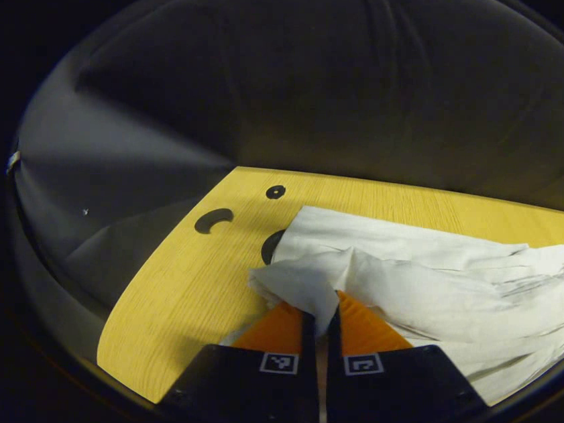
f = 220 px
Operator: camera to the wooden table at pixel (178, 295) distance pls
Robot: 15.6 cm.
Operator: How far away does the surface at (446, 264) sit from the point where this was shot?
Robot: 13.3 cm.
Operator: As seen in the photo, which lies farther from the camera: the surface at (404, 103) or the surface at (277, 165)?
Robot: The surface at (277, 165).
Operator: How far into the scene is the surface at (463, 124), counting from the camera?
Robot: 11.7 cm.
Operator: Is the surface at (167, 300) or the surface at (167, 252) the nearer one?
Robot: The surface at (167, 300).
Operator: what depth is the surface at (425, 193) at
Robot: 20.6 cm.
